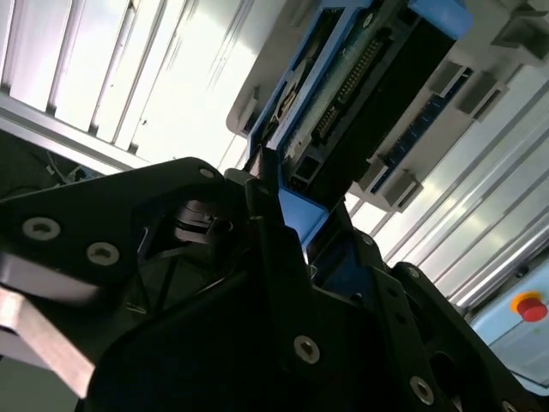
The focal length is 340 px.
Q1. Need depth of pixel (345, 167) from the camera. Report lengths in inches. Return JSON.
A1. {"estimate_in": 4.8}

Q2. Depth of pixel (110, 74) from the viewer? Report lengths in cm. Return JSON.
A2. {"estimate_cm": 30.5}

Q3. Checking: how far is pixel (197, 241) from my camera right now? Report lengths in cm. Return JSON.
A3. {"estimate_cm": 10.6}

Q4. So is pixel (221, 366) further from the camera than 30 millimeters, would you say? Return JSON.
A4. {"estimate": true}

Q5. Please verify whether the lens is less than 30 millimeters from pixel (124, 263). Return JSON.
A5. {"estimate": false}

